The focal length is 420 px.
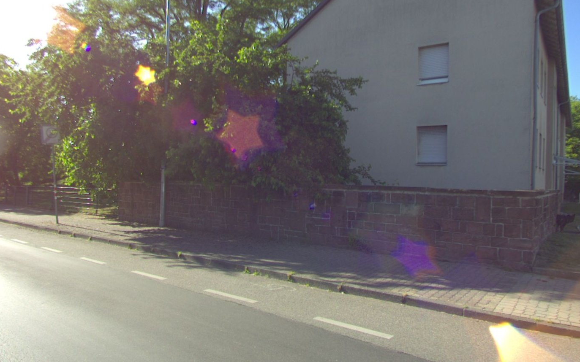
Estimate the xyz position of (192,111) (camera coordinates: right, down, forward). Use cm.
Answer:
(-310, -215, 1321)

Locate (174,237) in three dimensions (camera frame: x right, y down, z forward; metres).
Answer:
(-3.16, 1.51, 11.41)

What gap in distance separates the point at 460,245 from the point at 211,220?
6.81m

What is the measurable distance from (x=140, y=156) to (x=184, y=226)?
9.40 feet

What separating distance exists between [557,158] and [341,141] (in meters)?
15.2

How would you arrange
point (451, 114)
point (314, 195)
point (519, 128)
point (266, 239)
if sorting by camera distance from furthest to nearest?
point (451, 114)
point (519, 128)
point (266, 239)
point (314, 195)

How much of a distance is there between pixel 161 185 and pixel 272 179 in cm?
525

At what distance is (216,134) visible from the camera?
10318mm

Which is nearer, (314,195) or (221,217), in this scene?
(314,195)

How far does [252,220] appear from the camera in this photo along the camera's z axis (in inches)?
434

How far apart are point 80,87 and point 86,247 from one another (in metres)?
6.72

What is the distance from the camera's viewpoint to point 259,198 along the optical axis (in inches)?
428

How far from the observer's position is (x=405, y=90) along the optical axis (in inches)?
605

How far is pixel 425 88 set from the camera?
1502 cm

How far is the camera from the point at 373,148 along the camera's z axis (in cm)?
1606

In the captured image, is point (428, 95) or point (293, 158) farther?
point (428, 95)

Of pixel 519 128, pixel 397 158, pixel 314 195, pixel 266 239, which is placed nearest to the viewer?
pixel 314 195

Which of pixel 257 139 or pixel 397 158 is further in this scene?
pixel 397 158

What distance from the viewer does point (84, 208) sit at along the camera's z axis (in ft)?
62.5

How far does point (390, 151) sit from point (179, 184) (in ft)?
25.3

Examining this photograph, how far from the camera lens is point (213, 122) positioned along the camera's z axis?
1034 centimetres

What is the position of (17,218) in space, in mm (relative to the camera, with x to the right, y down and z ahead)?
(-11170, 1500, 16882)

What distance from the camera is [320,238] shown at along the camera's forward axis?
9.67 m
